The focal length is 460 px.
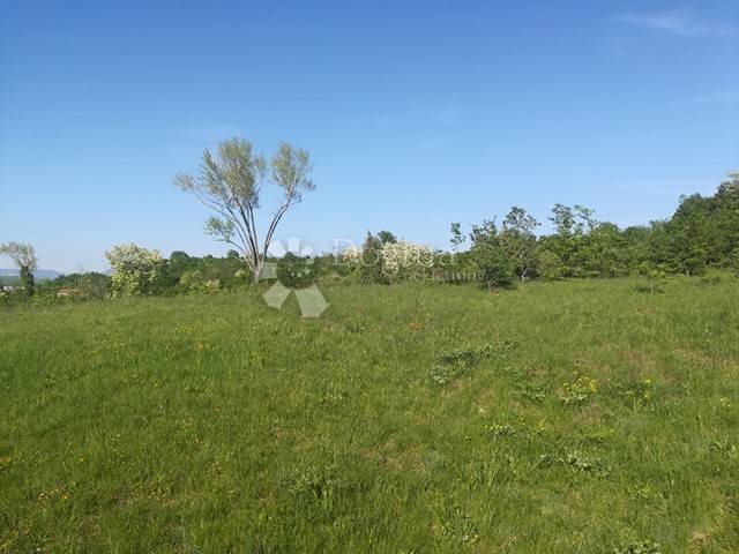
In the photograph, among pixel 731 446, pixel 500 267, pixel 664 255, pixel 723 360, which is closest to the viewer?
pixel 731 446

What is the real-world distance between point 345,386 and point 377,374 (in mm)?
971

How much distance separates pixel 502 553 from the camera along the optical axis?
4.37 meters

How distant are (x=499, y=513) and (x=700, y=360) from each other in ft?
22.7

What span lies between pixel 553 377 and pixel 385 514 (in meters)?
5.32

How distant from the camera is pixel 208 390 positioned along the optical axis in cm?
796

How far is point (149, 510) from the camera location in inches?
195

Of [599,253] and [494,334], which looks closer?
[494,334]

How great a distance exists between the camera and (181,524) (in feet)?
15.5

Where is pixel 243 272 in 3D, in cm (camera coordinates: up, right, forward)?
(40, -1236, 4466)

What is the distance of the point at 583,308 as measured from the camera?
1496 centimetres

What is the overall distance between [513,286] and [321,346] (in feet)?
52.9

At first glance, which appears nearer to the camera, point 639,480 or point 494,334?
point 639,480

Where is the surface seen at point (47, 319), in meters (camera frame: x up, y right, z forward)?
(-1.51, -11.51, 16.34)

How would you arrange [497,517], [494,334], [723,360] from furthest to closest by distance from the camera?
[494,334], [723,360], [497,517]

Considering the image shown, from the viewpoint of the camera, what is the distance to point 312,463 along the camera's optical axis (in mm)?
5879

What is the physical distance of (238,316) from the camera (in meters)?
14.0

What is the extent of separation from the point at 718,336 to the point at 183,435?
11572 mm

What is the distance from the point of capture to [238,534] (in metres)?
4.51

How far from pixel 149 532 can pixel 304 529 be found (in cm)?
155

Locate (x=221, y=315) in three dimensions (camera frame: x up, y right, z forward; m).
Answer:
(-1.20, -4.60, 14.15)

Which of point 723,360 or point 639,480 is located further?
point 723,360

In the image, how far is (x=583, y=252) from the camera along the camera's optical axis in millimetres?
31859
